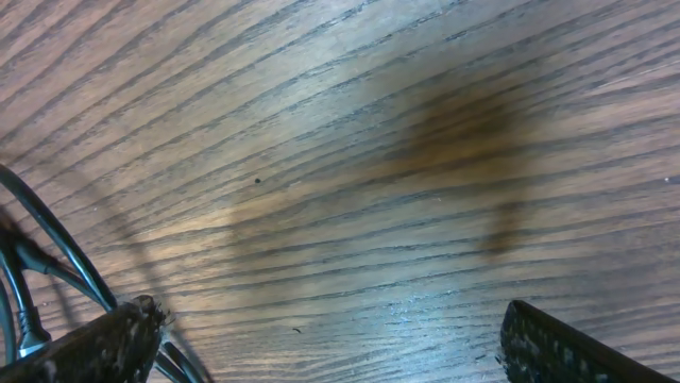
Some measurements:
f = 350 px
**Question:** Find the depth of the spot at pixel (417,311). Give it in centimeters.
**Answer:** 12.6 centimeters

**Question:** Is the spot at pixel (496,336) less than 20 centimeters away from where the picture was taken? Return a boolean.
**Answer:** true

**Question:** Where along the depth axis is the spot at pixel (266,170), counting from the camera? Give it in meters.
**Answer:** 0.122 meters

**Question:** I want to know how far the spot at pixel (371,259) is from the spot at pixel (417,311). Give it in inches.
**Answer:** 1.0 inches

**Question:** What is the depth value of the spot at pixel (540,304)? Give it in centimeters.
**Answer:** 11.6 centimeters

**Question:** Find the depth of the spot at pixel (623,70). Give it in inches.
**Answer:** 3.6 inches

